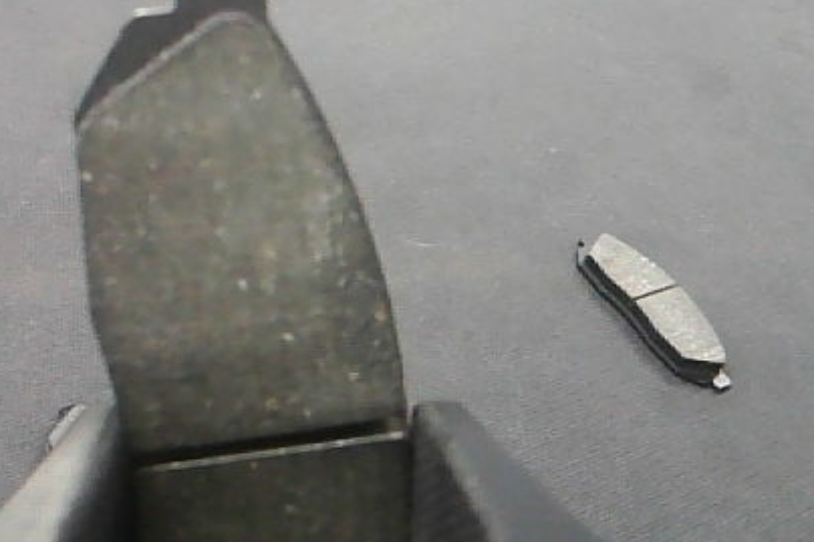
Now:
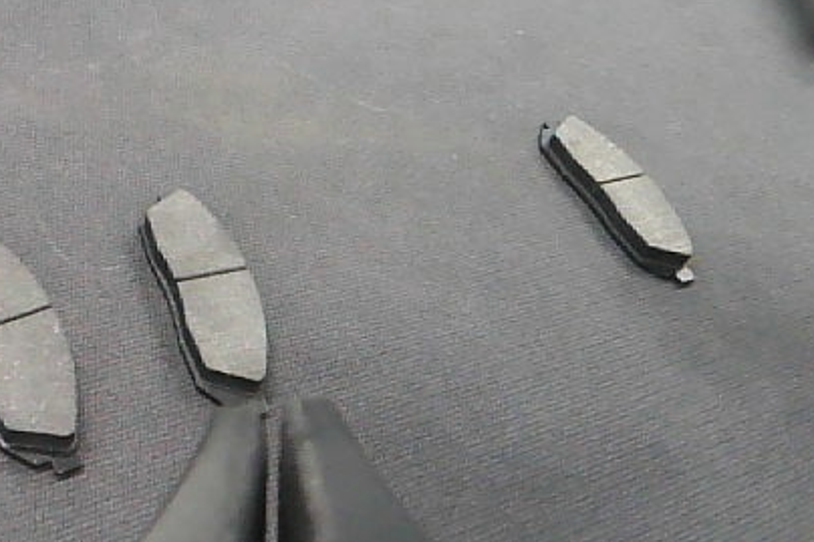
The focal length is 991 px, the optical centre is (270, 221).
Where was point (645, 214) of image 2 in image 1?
[679, 326]
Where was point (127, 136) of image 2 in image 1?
hidden
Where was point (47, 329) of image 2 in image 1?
hidden
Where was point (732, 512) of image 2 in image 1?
out of view
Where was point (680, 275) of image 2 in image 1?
[716, 381]
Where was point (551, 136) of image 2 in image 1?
[585, 255]
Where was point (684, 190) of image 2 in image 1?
[718, 293]
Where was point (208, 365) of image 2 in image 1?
hidden
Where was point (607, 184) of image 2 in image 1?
[641, 299]
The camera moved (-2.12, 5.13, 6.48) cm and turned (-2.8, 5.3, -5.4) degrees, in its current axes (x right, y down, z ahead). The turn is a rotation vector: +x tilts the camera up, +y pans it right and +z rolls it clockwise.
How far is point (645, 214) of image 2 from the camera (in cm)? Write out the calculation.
Match in image 1: (679, 326)
Lens distortion: small
Without the rotation = (679, 326) rotated by (2.8, -5.3, 5.4) degrees = (565, 307)
Shift in y = 307 − 214 = 93 px
Pixels from centre = 307 − 221 = 86 px
Depth = (focal length × move down − pixels from centre × move ahead) / shift = (991 × 5.13 − 86 × 6.48) / 93 = (5083.83 − 557.28) / 93 = 4526.55 / 93 = 48.7 cm
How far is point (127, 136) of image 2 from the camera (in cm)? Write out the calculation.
Match in image 1: hidden, so can't triangulate
Depth ≈ 47.1 cm
